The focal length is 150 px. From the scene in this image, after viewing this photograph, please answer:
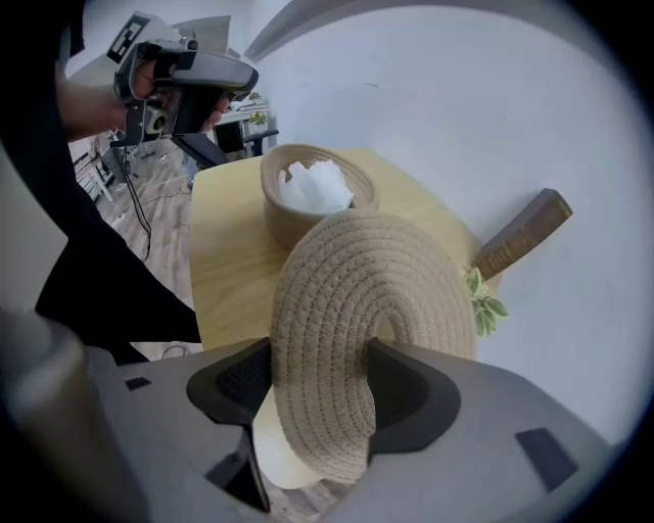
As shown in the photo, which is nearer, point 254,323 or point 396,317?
point 396,317

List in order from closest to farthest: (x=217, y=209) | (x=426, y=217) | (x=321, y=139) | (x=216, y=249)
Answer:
(x=216, y=249)
(x=217, y=209)
(x=426, y=217)
(x=321, y=139)

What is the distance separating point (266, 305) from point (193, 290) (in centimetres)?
10.6

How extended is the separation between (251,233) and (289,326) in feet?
0.633

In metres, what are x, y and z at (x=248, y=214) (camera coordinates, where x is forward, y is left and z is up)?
(0.249, 0.136, 0.086)

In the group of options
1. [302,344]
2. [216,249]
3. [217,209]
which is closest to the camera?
[302,344]

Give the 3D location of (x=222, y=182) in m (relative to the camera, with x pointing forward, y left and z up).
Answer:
(0.289, 0.235, 0.183)

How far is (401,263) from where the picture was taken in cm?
9.8

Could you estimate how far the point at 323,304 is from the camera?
0.087 m

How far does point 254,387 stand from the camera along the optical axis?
63mm

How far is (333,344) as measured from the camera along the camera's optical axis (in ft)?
0.269

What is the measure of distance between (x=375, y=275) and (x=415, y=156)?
1.713 feet

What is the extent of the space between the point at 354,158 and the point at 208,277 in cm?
50.2

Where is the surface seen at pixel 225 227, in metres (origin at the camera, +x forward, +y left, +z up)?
(0.228, 0.168, 0.059)

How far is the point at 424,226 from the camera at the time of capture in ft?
0.991

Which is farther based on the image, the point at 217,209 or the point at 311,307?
the point at 217,209

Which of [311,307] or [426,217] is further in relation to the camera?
[426,217]

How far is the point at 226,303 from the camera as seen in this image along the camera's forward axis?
16.9cm

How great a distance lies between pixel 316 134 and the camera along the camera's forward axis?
753 mm

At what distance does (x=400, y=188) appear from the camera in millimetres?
376

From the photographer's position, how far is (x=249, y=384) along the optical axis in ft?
0.198

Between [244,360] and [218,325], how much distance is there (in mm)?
134

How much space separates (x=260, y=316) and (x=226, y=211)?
20.1 cm
